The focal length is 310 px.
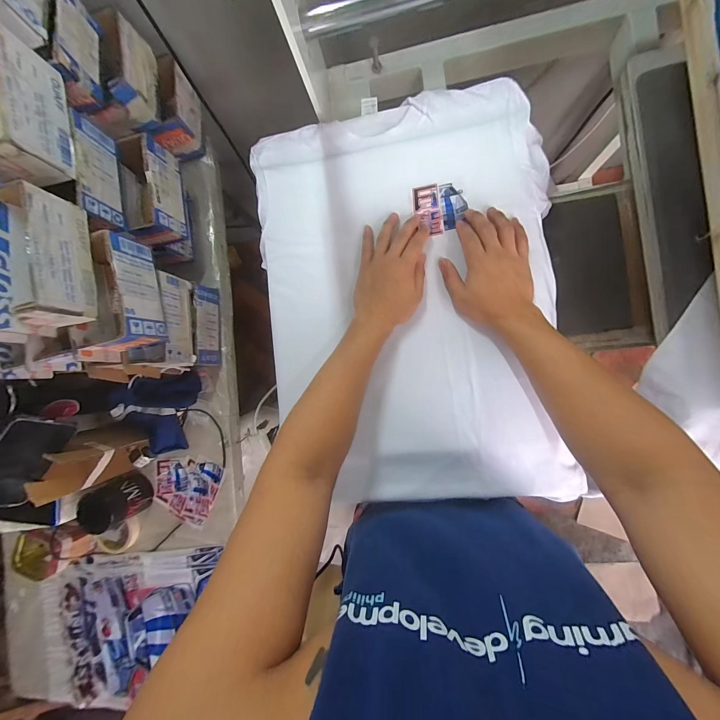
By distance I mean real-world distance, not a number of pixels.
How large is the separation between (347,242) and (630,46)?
62.1cm

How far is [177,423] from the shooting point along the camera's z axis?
664mm

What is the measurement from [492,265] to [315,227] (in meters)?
0.276

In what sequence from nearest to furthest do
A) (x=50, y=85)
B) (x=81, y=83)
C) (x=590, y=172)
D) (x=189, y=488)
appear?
1. (x=50, y=85)
2. (x=81, y=83)
3. (x=189, y=488)
4. (x=590, y=172)

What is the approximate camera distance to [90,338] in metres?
0.473

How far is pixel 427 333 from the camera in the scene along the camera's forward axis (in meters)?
0.466

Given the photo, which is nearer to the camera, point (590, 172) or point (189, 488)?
point (189, 488)

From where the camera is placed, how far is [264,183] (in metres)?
0.512

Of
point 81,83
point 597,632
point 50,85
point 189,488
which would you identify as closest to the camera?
point 597,632

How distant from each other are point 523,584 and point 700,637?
0.340 ft

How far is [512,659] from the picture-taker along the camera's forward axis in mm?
206

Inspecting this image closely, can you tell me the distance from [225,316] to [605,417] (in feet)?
2.226

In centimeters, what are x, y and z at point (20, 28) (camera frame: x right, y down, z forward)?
(-44.4, -43.3, 40.9)

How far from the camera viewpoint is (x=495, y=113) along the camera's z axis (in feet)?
1.504

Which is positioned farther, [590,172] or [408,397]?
[590,172]

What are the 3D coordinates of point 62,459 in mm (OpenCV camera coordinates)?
(-486, 163, 511)

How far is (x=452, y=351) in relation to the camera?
1.510 feet

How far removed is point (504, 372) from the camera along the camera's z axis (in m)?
0.448

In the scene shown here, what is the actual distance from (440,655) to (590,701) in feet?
0.270

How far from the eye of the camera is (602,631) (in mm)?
211

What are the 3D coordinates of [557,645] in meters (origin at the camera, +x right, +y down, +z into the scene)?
(0.129, 0.187, 0.204)

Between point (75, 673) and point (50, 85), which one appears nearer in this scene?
point (50, 85)

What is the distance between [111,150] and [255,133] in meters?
0.413
